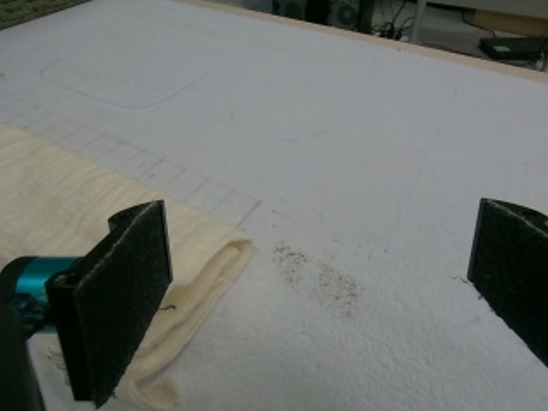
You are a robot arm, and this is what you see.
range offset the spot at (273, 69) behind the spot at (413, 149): 8.9 cm
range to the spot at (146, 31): 41.8 cm
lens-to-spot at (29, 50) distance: 38.3 cm
